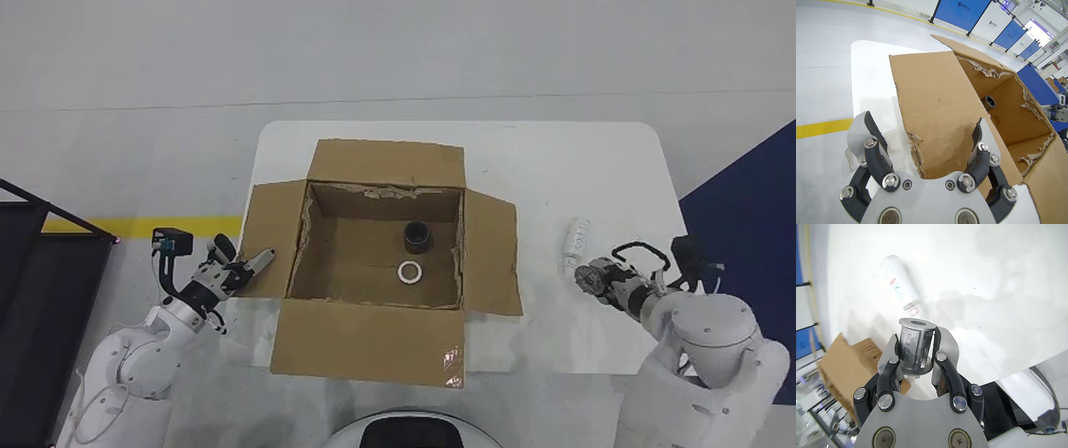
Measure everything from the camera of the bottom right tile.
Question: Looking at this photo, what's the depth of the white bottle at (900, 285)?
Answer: Maybe 0.177 meters.

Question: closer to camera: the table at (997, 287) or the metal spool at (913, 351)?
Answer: I'd say the metal spool.

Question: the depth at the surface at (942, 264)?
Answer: About 0.163 meters from the camera.

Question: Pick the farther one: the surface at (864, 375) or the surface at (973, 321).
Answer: The surface at (864, 375) is further.

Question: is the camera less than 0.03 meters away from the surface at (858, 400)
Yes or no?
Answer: no

